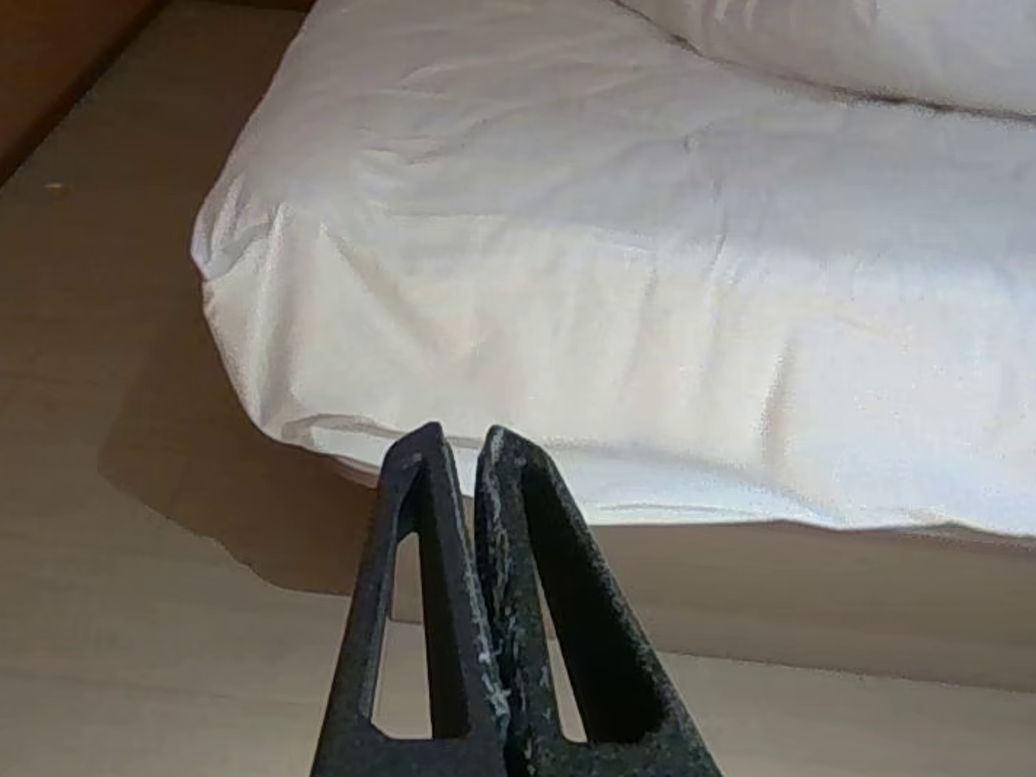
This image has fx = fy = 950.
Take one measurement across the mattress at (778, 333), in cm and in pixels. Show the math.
Real size ≈ 42.0 cm
Edge pixels: (733, 522), (837, 95)
Size in pixels = √((837 - 733)² + (522 - 95)²) = 439 px
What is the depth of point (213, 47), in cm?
233.3
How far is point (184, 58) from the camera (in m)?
2.26
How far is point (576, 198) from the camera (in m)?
0.75
